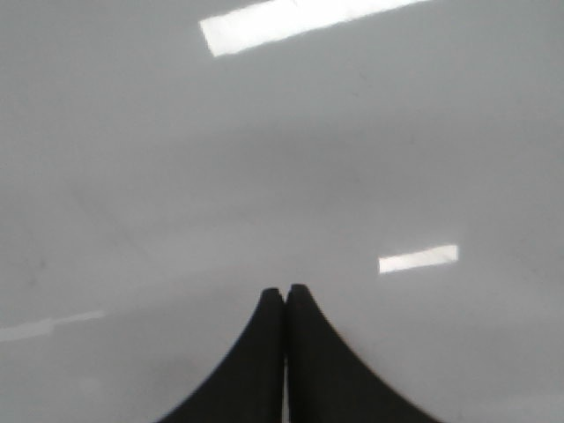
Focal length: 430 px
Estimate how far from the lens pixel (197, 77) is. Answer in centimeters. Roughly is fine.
19
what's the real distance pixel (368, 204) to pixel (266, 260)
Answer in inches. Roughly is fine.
2
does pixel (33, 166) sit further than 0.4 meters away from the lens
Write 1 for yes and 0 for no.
0
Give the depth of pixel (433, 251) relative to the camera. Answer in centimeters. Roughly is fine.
18
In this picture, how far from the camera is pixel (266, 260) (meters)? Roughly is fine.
0.19
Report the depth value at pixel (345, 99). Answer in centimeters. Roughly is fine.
19
